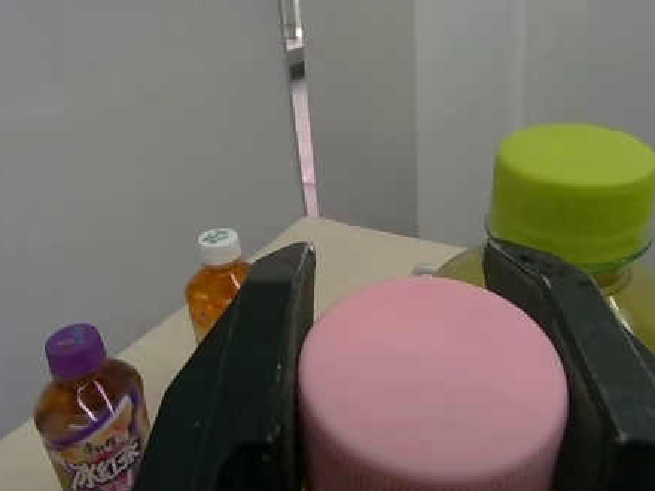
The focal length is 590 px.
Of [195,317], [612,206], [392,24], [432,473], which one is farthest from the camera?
[392,24]

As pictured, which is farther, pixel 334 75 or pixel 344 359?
pixel 334 75

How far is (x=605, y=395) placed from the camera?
60 millimetres

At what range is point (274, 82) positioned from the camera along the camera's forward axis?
2.879 feet

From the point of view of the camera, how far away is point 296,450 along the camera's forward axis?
0.221 feet

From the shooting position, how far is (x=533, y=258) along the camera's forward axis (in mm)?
84

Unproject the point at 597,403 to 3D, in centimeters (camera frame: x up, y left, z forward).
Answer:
(-1.6, -2.8, 6.0)

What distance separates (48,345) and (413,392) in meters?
0.320

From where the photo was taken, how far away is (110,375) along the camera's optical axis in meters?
0.343

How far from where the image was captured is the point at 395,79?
767 millimetres

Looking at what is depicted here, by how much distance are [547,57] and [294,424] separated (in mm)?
986

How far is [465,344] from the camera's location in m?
0.070

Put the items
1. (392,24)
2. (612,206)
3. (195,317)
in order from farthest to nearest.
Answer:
(392,24)
(195,317)
(612,206)

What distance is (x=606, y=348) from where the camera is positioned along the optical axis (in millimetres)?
66

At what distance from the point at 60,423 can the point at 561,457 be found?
1.066ft

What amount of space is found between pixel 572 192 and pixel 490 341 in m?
0.043

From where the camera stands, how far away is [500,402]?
0.208 feet

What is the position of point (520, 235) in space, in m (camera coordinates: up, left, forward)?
(0.002, -0.036, 0.108)

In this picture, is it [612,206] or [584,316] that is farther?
[612,206]

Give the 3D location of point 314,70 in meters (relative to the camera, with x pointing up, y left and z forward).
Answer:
(0.260, 0.018, 0.852)

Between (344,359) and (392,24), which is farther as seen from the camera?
(392,24)
